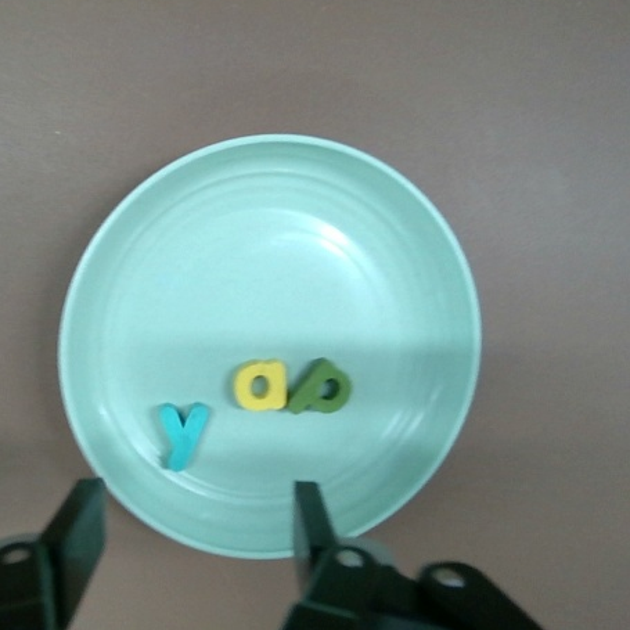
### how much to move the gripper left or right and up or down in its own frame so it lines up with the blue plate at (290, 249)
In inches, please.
Go 1.5in to the right and 3.1in up.

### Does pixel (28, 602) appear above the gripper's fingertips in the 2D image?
No.

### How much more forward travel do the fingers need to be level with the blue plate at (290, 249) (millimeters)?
Roughly 108mm ahead of the tips.

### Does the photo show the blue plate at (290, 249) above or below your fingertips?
The blue plate at (290, 249) appears above the fingertips in the photo.

